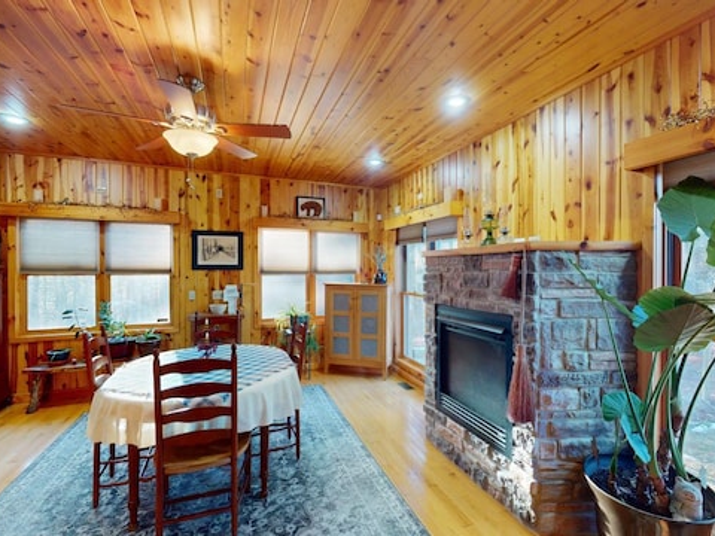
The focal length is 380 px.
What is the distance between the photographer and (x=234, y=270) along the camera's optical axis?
5.17 metres

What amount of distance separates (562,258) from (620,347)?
0.62m

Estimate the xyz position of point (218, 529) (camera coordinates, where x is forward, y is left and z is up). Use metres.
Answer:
(2.19, 0.77, -1.46)

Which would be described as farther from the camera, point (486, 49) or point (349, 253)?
point (349, 253)

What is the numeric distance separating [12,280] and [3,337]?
599 millimetres

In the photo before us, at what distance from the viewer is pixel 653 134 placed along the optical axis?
1.98 m

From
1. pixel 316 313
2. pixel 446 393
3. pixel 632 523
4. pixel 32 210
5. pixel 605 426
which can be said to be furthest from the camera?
pixel 316 313

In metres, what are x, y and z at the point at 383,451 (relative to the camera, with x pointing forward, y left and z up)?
(3.03, -0.22, -1.47)

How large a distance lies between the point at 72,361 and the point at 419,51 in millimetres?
4645

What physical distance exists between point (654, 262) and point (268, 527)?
2625 mm

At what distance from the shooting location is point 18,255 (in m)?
4.44

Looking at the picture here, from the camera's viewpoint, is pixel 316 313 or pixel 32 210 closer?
pixel 32 210

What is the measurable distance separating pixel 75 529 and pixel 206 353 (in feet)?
3.67

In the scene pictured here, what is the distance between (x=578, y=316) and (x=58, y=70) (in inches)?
139

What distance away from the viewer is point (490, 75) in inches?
93.0

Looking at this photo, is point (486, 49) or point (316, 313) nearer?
point (486, 49)

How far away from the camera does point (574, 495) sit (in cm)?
205

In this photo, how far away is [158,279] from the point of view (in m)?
4.92

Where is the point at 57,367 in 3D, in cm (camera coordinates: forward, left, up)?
(419, 307, -102)

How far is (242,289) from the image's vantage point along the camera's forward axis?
5.18 m

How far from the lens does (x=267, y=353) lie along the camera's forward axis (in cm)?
310

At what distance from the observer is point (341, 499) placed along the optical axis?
95.2 inches

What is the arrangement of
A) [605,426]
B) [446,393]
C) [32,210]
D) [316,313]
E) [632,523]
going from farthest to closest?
[316,313] → [32,210] → [446,393] → [605,426] → [632,523]
